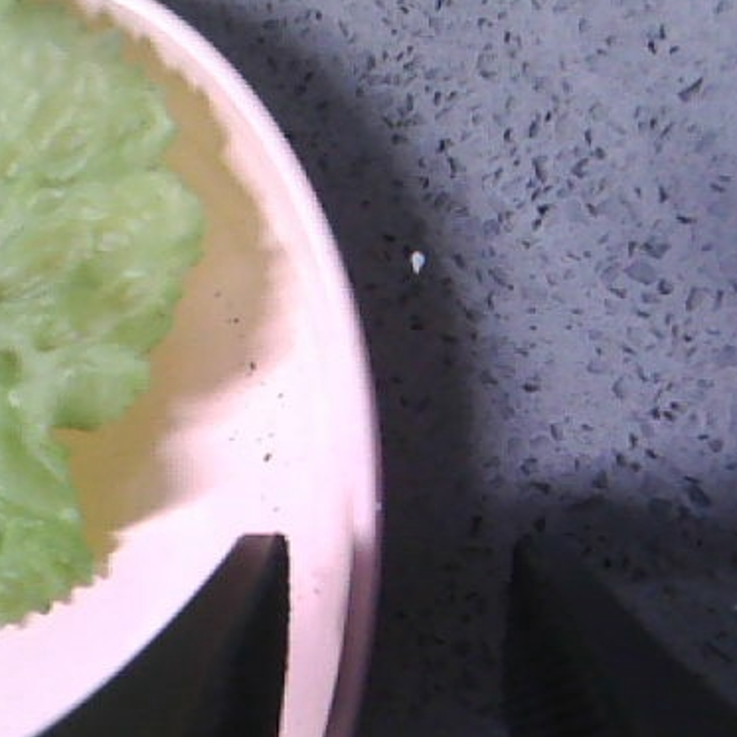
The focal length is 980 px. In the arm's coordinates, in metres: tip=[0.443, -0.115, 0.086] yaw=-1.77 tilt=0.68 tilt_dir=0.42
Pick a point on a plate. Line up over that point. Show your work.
Plate: pixel (251, 433)
Going straight down, the gripper lands at: (474, 598)
Offset right in the image ≈ -0.036 m
Offset up in the image ≈ 0.024 m
Image right, in the arm's axes = (cos(yaw), sin(yaw)) = (cos(-1.77), sin(-1.77)) = (-0.198, -0.980)
Image up, in the arm's axes = (-sin(yaw), cos(yaw)) = (0.980, -0.198)
Move = offset right * image right + offset up * image up = -0.036 * (-0.198, -0.980) + 0.024 * (0.980, -0.198) = (0.031, 0.031) m
New position = tip + move = (0.443, -0.115) + (0.031, 0.031) = (0.474, -0.084) m
Distance to move = sqrt(0.031^2 + 0.031^2) = 0.044 m
Lined up already (within 0.02 m)? 0.044 >= 0.02, so no
